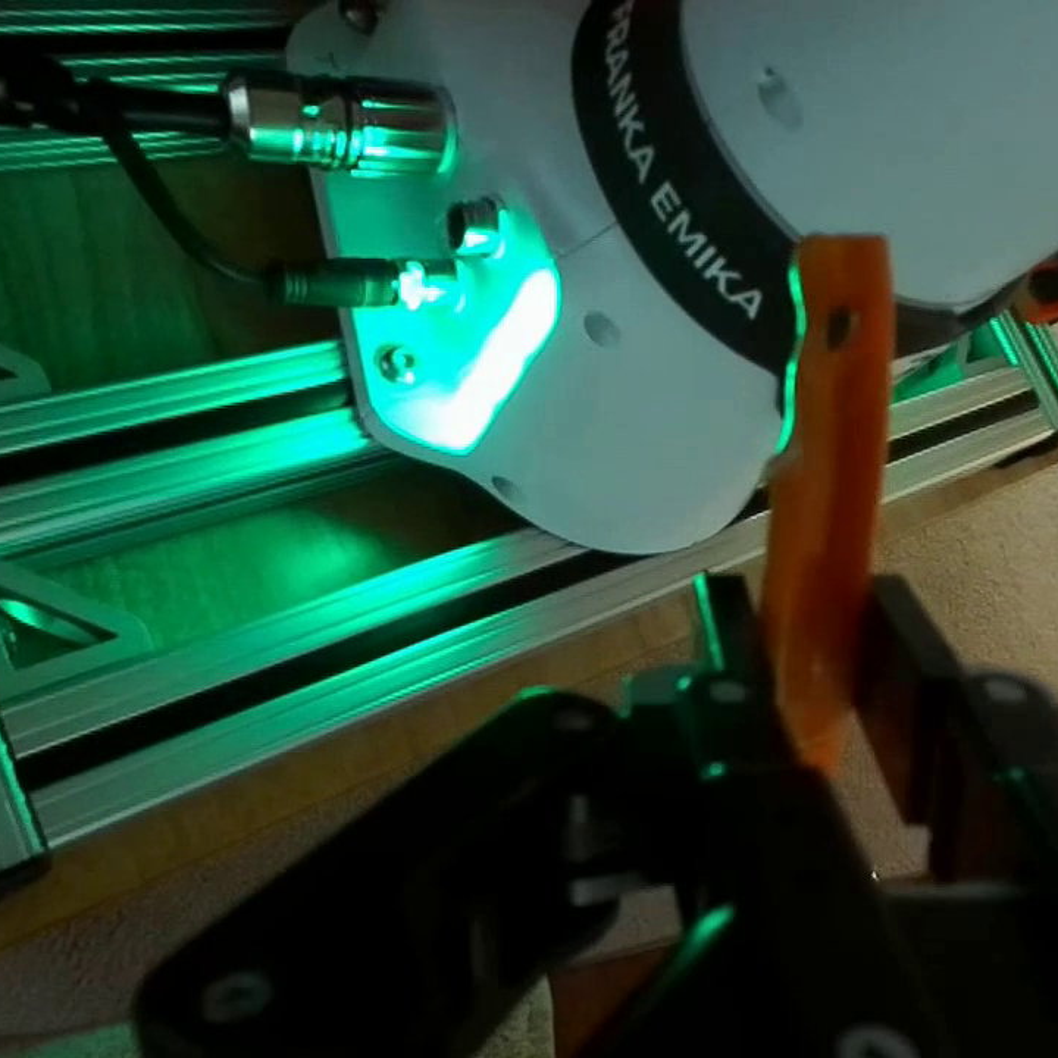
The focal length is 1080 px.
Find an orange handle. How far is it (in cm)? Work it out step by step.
Pixel: (823, 490)
Edge pixels: (771, 494), (877, 507)
Span in pixels = √((877 - 771)² + (507 - 494)²) = 107 px
Actual span ≈ 1.5 cm
Depth = focal length × actual span / span in pixels = 1080 × 1.5 / 107 = 15.1 cm
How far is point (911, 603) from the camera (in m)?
0.15
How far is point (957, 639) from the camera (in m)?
1.52
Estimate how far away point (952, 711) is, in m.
0.12
